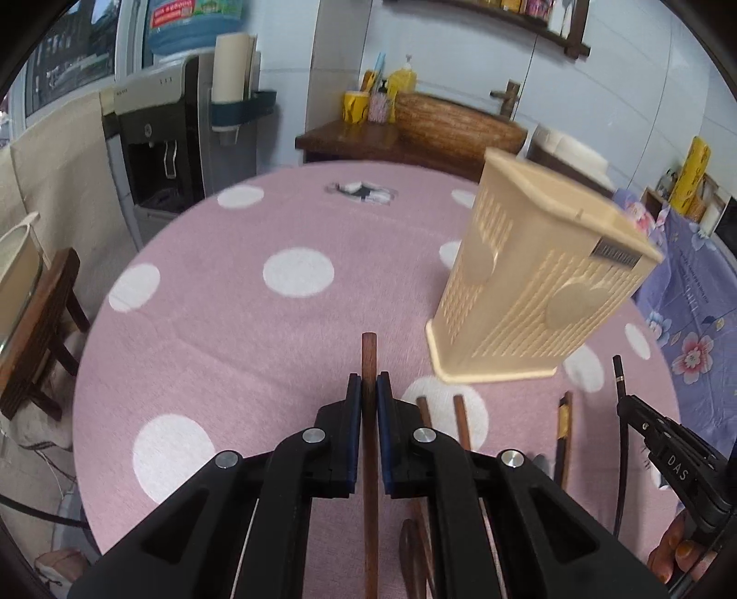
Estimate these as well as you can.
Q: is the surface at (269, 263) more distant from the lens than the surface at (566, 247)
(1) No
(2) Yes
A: 2
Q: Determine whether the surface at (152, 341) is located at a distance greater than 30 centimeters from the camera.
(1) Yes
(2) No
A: 2
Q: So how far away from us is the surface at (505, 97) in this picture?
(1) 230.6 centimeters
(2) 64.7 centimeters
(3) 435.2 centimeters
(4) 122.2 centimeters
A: 2
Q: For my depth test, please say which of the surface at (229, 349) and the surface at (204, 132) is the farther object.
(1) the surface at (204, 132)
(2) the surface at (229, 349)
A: 1
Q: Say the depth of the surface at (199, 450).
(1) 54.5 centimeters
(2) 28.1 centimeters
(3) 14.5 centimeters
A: 3
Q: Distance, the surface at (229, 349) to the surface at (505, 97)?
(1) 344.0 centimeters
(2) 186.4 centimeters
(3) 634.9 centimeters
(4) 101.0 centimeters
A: 4
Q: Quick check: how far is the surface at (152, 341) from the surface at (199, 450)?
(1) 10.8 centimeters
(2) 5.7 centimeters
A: 1
